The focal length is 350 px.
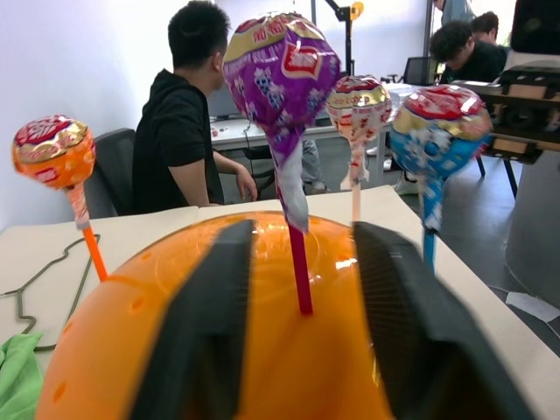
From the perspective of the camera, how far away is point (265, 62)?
0.315 feet

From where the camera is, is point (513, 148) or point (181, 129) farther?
point (181, 129)

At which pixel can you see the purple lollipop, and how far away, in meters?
[282, 78], 0.095 meters

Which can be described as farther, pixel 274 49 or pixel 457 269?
pixel 457 269

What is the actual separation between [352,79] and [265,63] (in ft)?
0.33

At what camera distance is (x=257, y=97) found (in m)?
0.10

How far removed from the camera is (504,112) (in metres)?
0.26

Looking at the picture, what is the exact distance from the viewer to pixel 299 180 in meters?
0.10

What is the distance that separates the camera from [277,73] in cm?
9.5

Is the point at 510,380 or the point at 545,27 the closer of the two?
the point at 510,380

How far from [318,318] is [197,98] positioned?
42.46 inches

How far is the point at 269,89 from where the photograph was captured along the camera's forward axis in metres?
0.10

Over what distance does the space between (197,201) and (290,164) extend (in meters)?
1.01

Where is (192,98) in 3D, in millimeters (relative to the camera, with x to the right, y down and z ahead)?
(-271, -347, 1062)

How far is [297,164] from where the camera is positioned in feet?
0.33

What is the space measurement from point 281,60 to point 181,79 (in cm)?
109.5

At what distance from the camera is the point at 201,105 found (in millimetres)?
1105

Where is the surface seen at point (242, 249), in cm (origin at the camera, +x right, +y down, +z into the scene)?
(-0.9, 0.9, 8.4)
